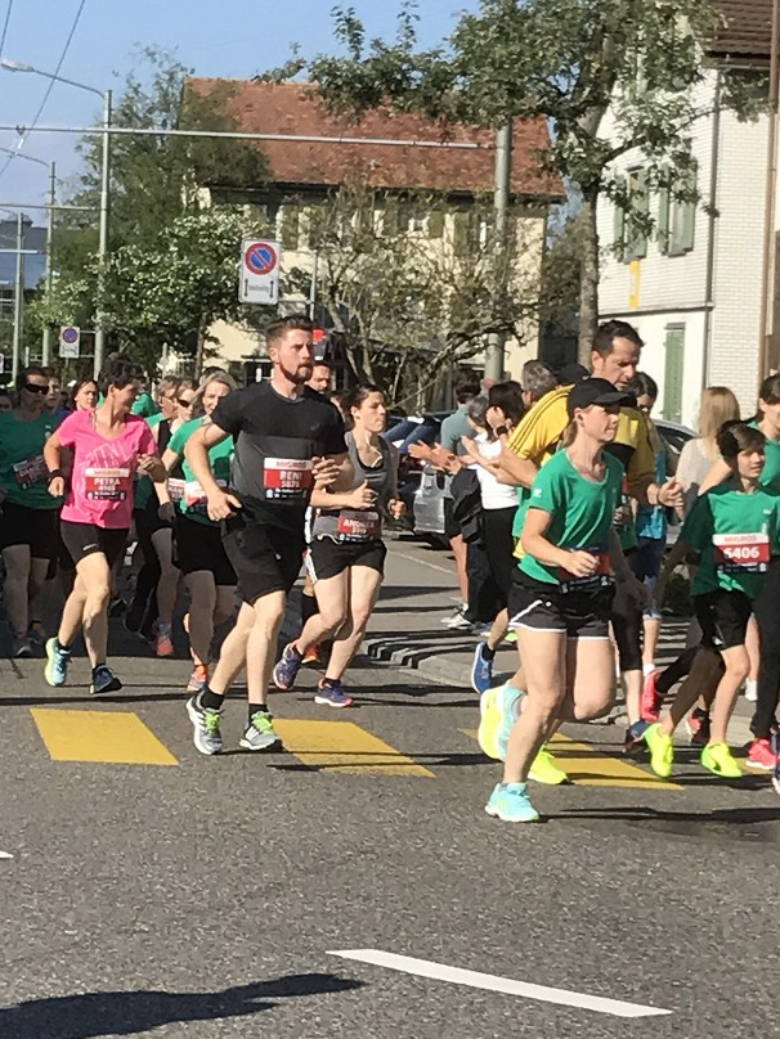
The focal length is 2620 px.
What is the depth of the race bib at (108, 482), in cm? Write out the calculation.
Edge pixels: (85, 484), (131, 484)
True span ≈ 26.5 cm
Apparent span = 131 − 85 = 46 px
Depth = focal length × true span ÷ apparent span = 2620 × 26.5 ÷ 46 = 1509.3 cm
